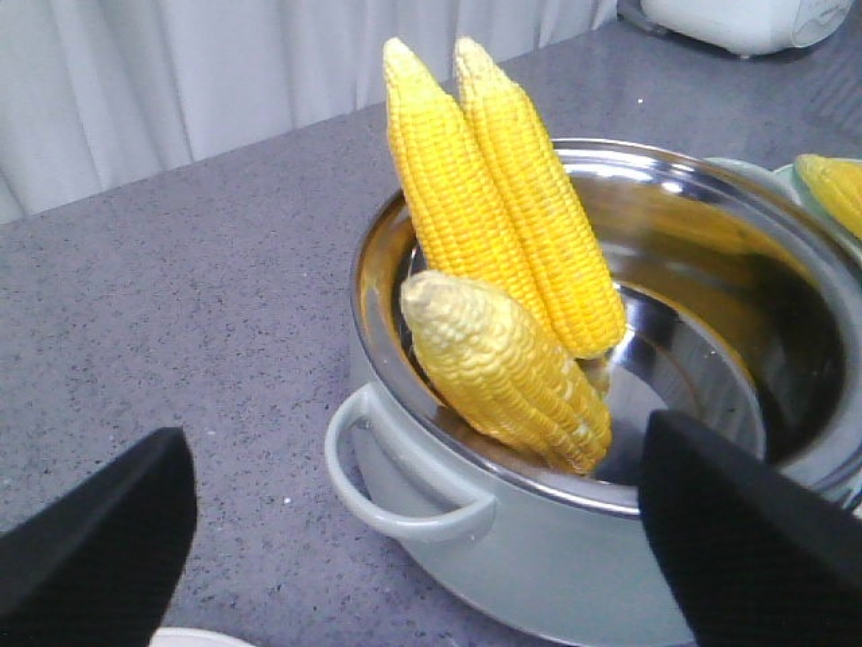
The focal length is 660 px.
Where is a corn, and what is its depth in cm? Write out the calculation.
Position in the image: (501, 371)
Opposite edges: (460, 413), (543, 330)
Apparent span = sqrt((543 - 460)^2 + (413 - 330)^2) = 117 px
True span ≈ 4.1 cm
Distance from the camera = focal length * true span / apparent span = 660 * 4.1 / 117 = 23.1 cm
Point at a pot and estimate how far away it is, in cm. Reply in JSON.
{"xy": [741, 290], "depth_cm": 36.3}
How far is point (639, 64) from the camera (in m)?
0.783
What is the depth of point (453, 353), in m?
0.205
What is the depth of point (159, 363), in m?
0.443
